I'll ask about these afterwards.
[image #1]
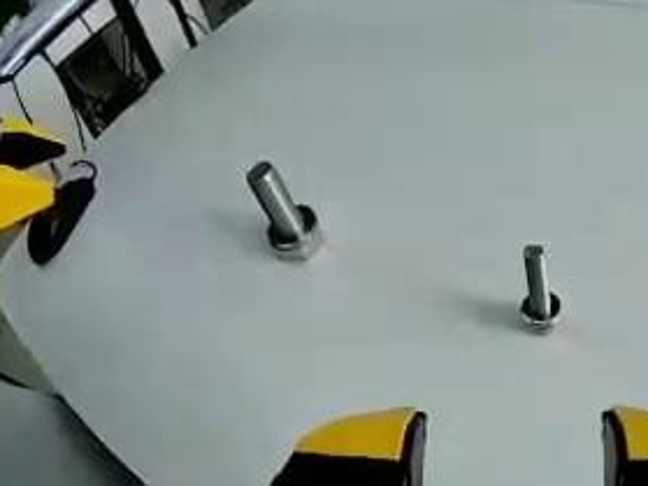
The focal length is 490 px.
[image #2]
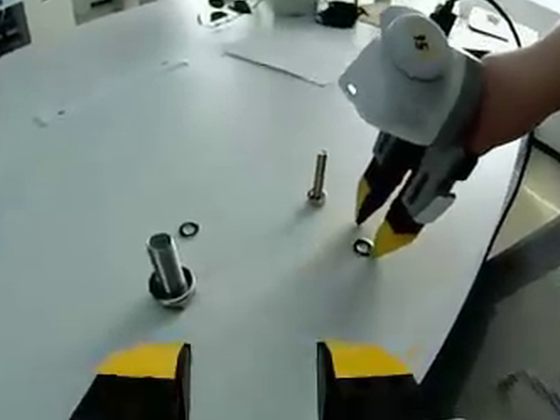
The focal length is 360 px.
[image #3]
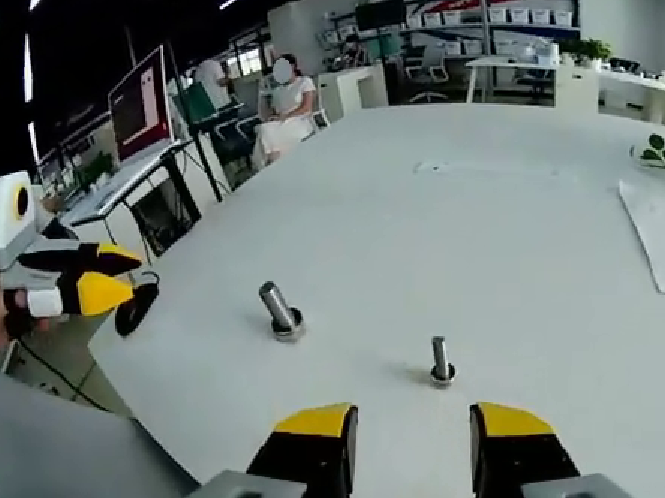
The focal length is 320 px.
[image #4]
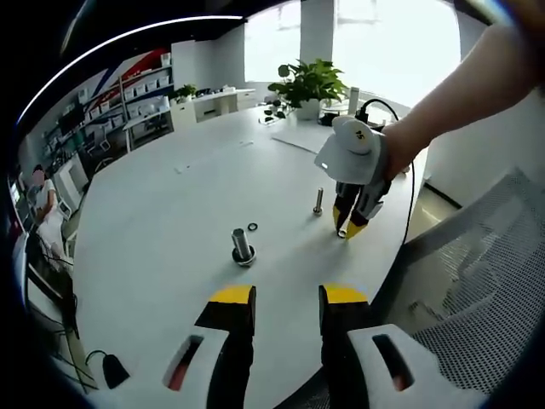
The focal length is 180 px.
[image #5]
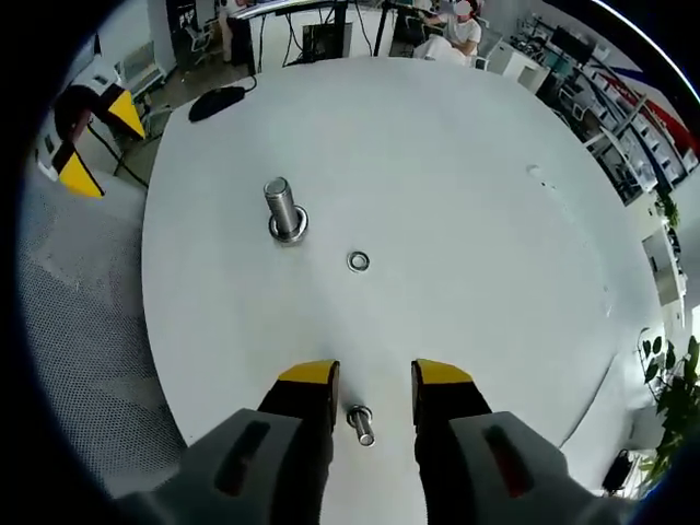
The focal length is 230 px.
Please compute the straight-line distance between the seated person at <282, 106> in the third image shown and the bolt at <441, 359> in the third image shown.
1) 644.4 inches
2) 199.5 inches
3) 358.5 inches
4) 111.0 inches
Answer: 4
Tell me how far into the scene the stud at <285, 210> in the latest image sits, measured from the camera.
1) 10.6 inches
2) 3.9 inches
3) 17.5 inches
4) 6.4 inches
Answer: 4
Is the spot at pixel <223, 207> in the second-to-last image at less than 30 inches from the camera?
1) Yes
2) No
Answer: 1
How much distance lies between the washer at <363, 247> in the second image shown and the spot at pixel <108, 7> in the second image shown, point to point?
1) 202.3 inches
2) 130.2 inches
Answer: 1
